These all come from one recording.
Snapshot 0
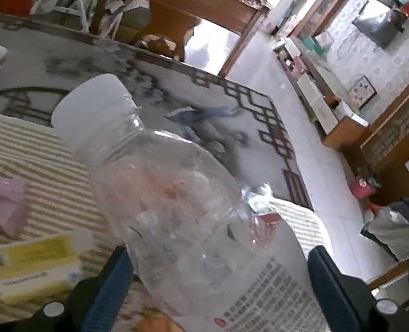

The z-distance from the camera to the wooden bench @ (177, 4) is 620 millimetres.
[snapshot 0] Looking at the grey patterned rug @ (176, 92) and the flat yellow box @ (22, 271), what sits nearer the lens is the flat yellow box.
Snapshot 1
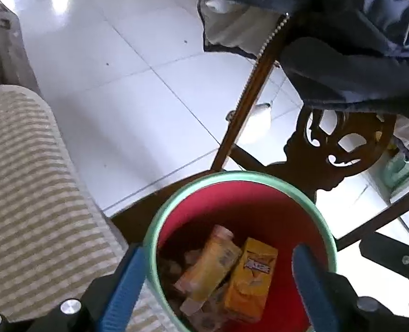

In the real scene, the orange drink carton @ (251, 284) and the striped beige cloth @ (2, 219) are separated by 328 millimetres, point to point.
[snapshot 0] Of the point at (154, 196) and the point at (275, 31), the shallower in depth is the point at (154, 196).
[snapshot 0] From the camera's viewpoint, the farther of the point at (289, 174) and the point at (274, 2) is the point at (274, 2).
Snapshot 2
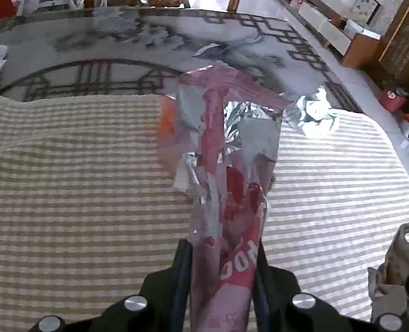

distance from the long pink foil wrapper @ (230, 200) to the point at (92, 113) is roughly 277 millimetres
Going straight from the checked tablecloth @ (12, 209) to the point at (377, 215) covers 414 millimetres.
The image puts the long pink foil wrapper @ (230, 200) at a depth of 111 millimetres.
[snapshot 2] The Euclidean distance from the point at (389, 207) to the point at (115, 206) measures 335 millimetres.
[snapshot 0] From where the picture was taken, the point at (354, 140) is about 2519 millimetres away.
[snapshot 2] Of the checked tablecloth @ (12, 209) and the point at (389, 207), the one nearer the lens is the checked tablecloth @ (12, 209).
